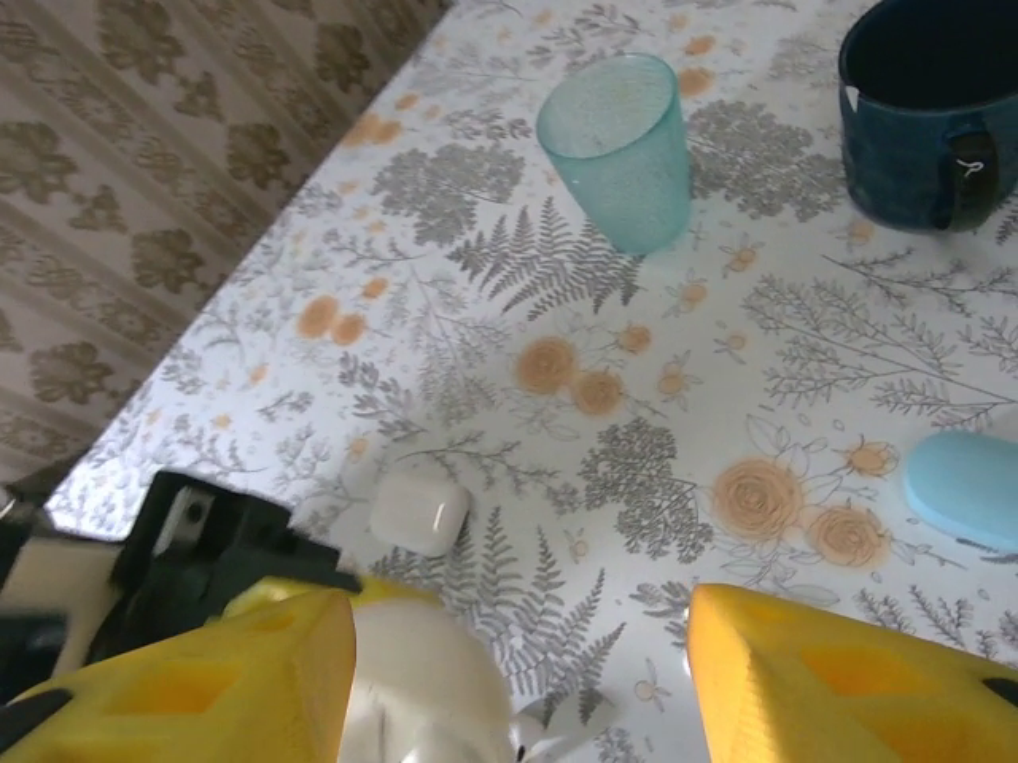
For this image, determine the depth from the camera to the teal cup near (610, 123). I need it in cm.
35.2 cm
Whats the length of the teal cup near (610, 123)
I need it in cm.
11.2 cm
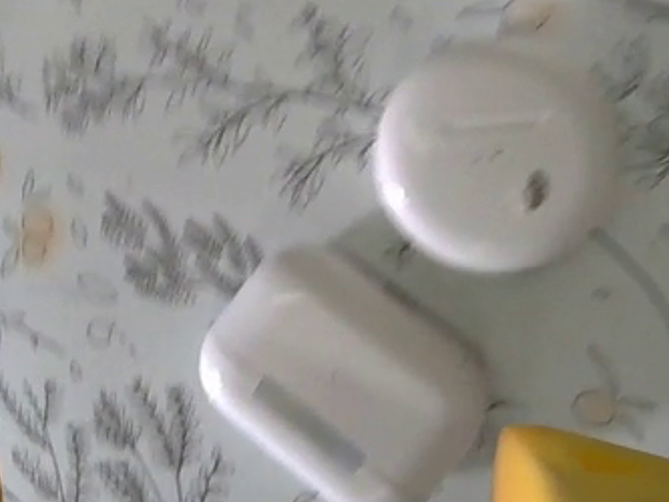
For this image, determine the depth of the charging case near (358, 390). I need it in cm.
16.4 cm
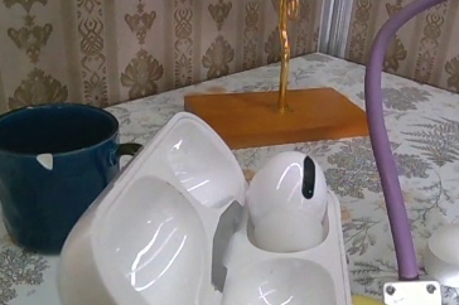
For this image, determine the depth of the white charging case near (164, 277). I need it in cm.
6.2 cm
